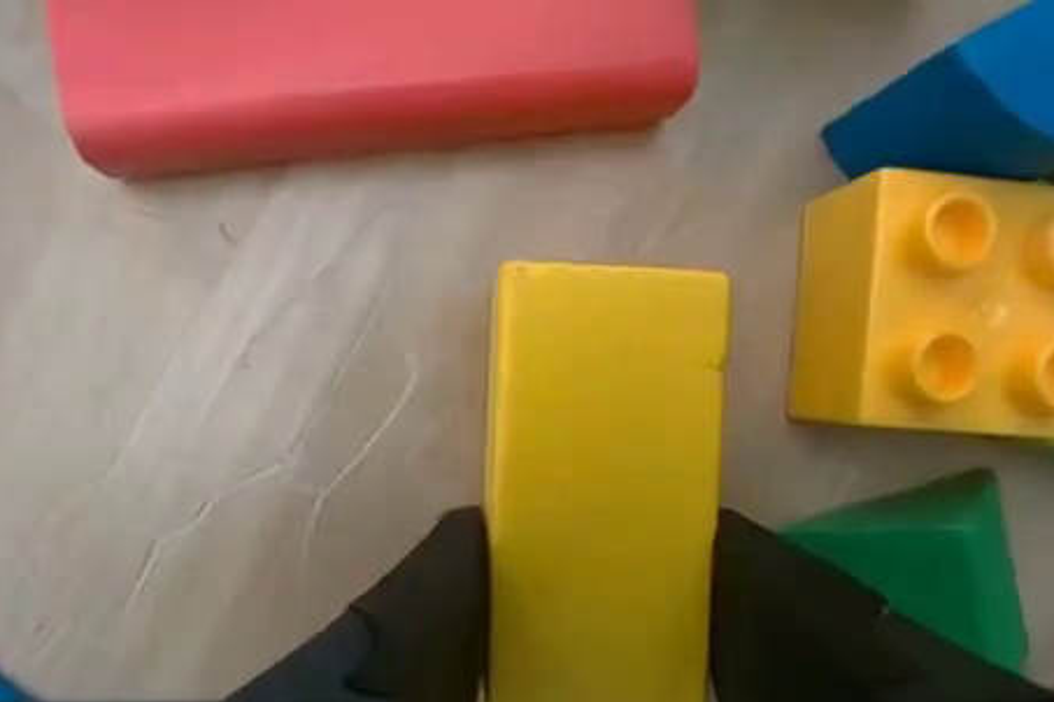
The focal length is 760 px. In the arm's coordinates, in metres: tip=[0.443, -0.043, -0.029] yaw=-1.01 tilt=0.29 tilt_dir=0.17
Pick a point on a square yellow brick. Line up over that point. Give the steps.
Square yellow brick: pixel (952, 303)
Spot straight below the gripper: (573, 557)
Error right in the picture ≈ 0.044 m
Error up in the picture ≈ 0.035 m
Picture right, in the arm's axes = (cos(yaw), sin(yaw)) = (cos(-1.01), sin(-1.01)) = (0.532, -0.847)
Picture up, in the arm's axes = (-sin(yaw), cos(yaw)) = (0.847, 0.532)
Move = error right × picture right + error up × picture up = 0.044 × (0.532, -0.847) + 0.035 × (0.847, 0.532) = (0.053, -0.019) m
Target = tip + move = (0.443, -0.043) + (0.053, -0.019) = (0.496, -0.062) m
Length of the move = √(0.053² + (-0.019)²) = 0.056 m
Lined up already (within 0.02 m)? 0.056 ≥ 0.02, so no
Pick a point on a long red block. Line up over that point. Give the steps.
Long red block: pixel (368, 84)
Spot straight below the gripper: (573, 557)
Error right in the picture ≈ -0.027 m
Error up in the picture ≈ 0.062 m
Picture right, in the arm's axes = (cos(yaw), sin(yaw)) = (cos(-1.01), sin(-1.01)) = (0.532, -0.847)
Picture up, in the arm's axes = (-sin(yaw), cos(yaw)) = (0.847, 0.532)
Move = error right × picture right + error up × picture up = -0.027 × (0.532, -0.847) + 0.062 × (0.847, 0.532) = (0.038, 0.056) m
Target = tip + move = (0.443, -0.043) + (0.038, 0.056) = (0.481, 0.013) m
Length of the move = √(0.038² + 0.056²) = 0.068 m
Lined up already (within 0.02 m)? 0.068 ≥ 0.02, so no
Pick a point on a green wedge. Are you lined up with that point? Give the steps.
Green wedge: pixel (927, 559)
Spot straight below the gripper: (573, 557)
Error right in the picture ≈ 0.041 m
Error up in the picture ≈ 0.003 m
Picture right, in the arm's axes = (cos(yaw), sin(yaw)) = (cos(-1.01), sin(-1.01)) = (0.532, -0.847)
Picture up, in the arm's axes = (-sin(yaw), cos(yaw)) = (0.847, 0.532)
Move = error right × picture right + error up × picture up = 0.041 × (0.532, -0.847) + 0.003 × (0.847, 0.532) = (0.024, -0.033) m
Target = tip + move = (0.443, -0.043) + (0.024, -0.033) = (0.467, -0.076) m
Length of the move = √(0.024² + (-0.033)²) = 0.041 m
Lined up (within 0.02 m)? 0.041 ≥ 0.02, so no
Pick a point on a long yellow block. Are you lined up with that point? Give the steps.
Long yellow block: pixel (601, 466)
Spot straight below the gripper: (573, 557)
Error right in the picture ≈ 0.001 m
Error up in the picture ≈ 0.015 m
Picture right, in the arm's axes = (cos(yaw), sin(yaw)) = (cos(-1.01), sin(-1.01)) = (0.532, -0.847)
Picture up, in the arm's axes = (-sin(yaw), cos(yaw)) = (0.847, 0.532)
Move = error right × picture right + error up × picture up = 0.001 × (0.532, -0.847) + 0.015 × (0.847, 0.532) = (0.013, 0.007) m
Target = tip + move = (0.443, -0.043) + (0.013, 0.007) = (0.456, -0.036) m
Length of the move = √(0.013² + 0.007²) = 0.015 m
Lined up (within 0.02 m)? 0.015 < 0.02, so yes
